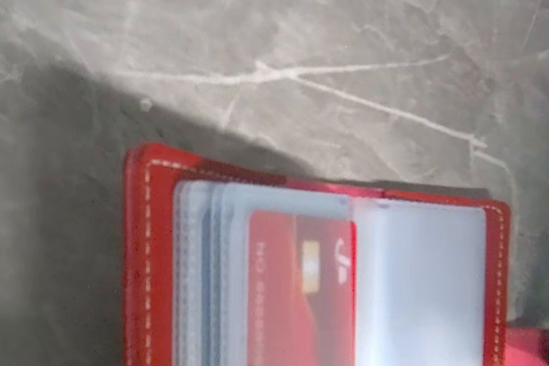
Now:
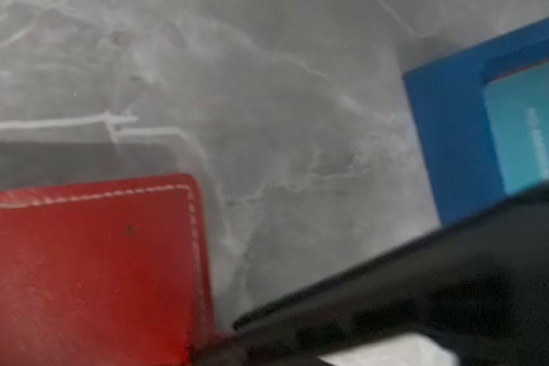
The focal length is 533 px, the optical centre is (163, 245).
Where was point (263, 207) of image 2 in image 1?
[537, 246]
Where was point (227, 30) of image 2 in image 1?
[546, 103]
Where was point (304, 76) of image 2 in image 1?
out of view
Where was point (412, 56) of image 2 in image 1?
out of view
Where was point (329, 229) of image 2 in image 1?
out of view
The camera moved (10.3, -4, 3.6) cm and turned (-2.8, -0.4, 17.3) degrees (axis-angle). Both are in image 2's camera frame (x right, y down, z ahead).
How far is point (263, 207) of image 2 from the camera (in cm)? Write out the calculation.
Same point in image 1: (537, 246)
Lens distortion: small
Corrected for the turn = (537, 246) rotated by (2.8, 0.4, -17.3) degrees = (524, 107)
Disparity in x = 524 - 263 = 261 px
Pixels from centre = 524 - 163 = 361 px
Depth = (focal length * move right - pixels from centre * move ahead) / disparity = (533 * 10.3 - 361 * 3.6) / 261 = (5489.9 - 1299.6) / 261 = 4190.3 / 261 = 16.1 cm
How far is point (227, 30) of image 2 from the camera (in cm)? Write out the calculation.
Same point in image 1: (546, 103)
Lens distortion: small, but non-square pixels can throw off triangulation
Estimated depth: about 15.7 cm
